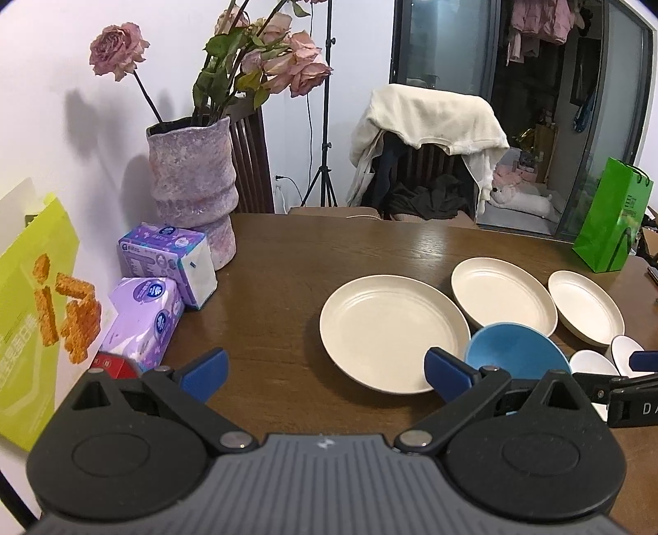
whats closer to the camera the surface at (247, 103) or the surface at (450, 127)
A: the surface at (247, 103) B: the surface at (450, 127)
A

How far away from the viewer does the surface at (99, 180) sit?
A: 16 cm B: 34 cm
B

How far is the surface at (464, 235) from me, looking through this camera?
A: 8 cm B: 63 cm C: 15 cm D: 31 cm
B

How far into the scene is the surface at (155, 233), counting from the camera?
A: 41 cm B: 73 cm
A

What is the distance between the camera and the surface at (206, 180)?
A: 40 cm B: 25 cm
A

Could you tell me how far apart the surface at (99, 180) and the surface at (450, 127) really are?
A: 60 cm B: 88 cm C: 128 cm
C

